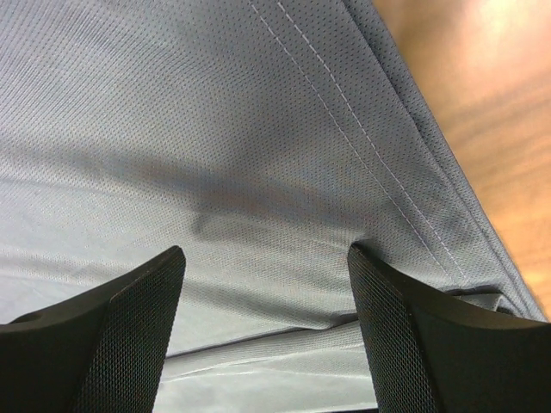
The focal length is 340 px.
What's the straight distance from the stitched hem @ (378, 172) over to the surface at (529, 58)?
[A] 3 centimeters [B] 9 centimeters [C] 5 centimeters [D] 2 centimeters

[C]

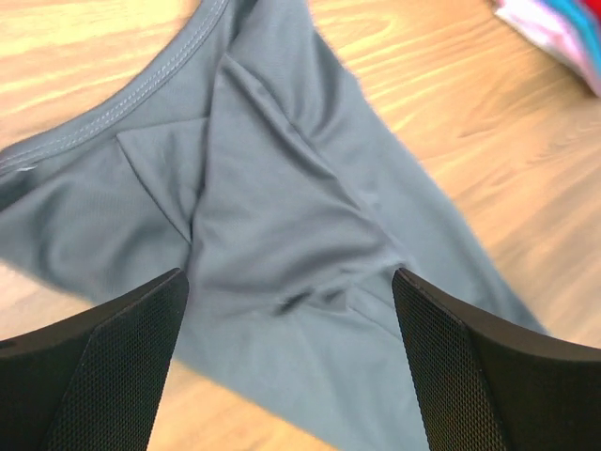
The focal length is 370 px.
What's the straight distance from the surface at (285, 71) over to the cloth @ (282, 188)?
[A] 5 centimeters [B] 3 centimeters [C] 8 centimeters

[C]

